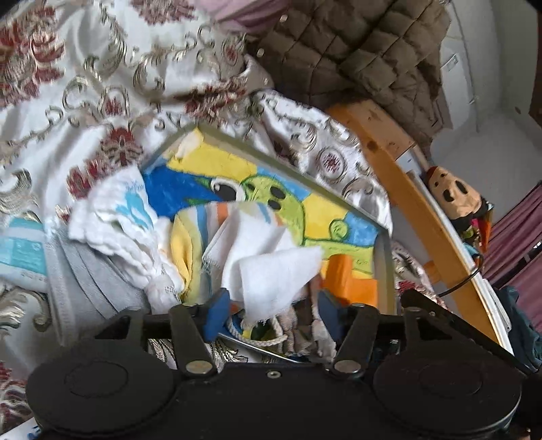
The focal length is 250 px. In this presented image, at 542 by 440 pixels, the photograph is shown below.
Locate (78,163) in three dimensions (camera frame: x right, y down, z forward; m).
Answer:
(-0.219, -0.079, 0.213)

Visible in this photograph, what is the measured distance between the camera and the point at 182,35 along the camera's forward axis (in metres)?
0.336

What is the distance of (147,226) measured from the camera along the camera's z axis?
176mm

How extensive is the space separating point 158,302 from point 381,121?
63.2 cm

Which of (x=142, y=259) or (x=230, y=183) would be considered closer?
(x=142, y=259)

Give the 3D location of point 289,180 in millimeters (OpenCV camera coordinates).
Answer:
(22, -81, 382)

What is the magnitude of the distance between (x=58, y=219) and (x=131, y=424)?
0.768 feet

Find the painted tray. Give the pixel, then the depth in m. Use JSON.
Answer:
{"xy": [384, 271], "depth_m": 0.361}

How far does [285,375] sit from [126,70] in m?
0.434

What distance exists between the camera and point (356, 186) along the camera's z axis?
0.498 m

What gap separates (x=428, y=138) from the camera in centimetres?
68.1

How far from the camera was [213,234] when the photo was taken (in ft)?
0.750

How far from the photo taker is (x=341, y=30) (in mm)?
513

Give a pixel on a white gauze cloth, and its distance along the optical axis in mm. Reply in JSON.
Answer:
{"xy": [271, 271], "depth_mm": 211}

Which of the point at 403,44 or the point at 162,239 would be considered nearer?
the point at 162,239

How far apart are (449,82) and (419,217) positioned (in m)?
1.399

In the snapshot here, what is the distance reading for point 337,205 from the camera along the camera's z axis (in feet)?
1.303

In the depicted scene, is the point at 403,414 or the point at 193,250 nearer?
the point at 403,414

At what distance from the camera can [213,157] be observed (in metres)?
0.348
